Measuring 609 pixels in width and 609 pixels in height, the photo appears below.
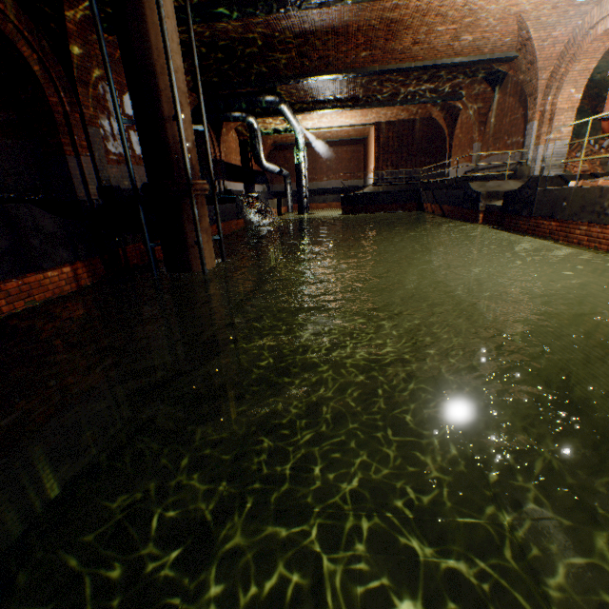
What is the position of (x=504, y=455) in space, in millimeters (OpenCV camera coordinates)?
(4080, 3072, 6203)

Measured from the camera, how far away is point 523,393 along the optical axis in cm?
745

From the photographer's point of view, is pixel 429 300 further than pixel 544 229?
Yes

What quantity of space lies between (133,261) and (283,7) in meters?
6.87

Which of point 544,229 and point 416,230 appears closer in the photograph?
point 544,229

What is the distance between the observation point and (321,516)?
17.7 ft

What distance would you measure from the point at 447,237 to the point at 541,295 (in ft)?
24.5

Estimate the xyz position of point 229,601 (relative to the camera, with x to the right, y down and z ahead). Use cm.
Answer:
(-107, 427, 438)

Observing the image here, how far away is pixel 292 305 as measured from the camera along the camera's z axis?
1545cm

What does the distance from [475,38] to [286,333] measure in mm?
11974

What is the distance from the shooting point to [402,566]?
15.4 feet

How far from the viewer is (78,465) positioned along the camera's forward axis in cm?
544

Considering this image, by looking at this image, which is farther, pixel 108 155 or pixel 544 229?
pixel 108 155

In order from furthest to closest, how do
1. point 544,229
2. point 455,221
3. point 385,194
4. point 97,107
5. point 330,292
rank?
point 385,194 > point 330,292 > point 455,221 > point 97,107 > point 544,229

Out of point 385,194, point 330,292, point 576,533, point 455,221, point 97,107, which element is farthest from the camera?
point 385,194

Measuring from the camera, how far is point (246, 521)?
5367mm

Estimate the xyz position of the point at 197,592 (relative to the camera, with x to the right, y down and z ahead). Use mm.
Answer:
(-1560, 4195, 4438)

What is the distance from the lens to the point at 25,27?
671 centimetres

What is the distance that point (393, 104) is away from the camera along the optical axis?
51.3 ft

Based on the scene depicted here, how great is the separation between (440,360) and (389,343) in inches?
83.4

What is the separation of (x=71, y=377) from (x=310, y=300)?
1225 centimetres

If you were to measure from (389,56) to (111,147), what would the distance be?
975cm

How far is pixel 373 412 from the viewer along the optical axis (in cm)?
810
